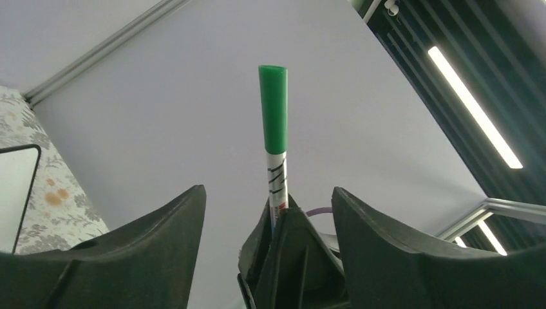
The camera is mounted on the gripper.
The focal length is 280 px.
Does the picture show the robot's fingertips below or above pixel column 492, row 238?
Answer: Above.
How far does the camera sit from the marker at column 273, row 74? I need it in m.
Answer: 0.108 meters.
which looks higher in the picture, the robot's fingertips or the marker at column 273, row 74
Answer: The marker at column 273, row 74.
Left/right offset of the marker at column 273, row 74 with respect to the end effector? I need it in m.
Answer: Right 0.002 meters.
